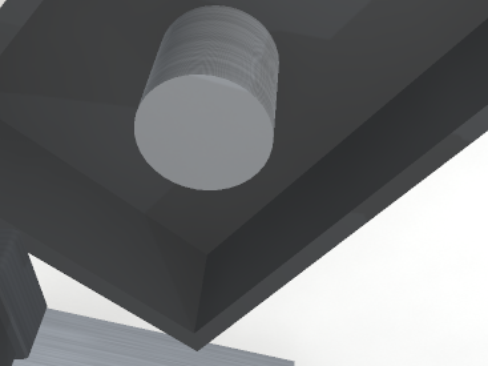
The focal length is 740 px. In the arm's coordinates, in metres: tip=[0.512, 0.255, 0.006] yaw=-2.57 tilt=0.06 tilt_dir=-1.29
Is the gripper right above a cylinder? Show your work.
Cylinder: pixel (210, 100)
Where the gripper would land: (286, 128)
Gap right in the image ≈ -0.014 m
Gap up in the image ≈ 0.029 m
Image right, in the arm's axes = (cos(yaw), sin(yaw)) = (cos(-2.57), sin(-2.57)) = (-0.841, -0.541)
Image up, in the arm's axes = (-sin(yaw), cos(yaw)) = (0.541, -0.841)
Move = gap right · image right + gap up · image up = -0.014 · (-0.841, -0.541) + 0.029 · (0.541, -0.841) = (0.027, -0.017) m
Goal = tip + move = (0.512, 0.255) + (0.027, -0.017) = (0.539, 0.238) m
Distance to move = √(0.027² + (-0.017)²) = 0.032 m
Lined up (within 0.02 m)? 0.032 ≥ 0.02, so no
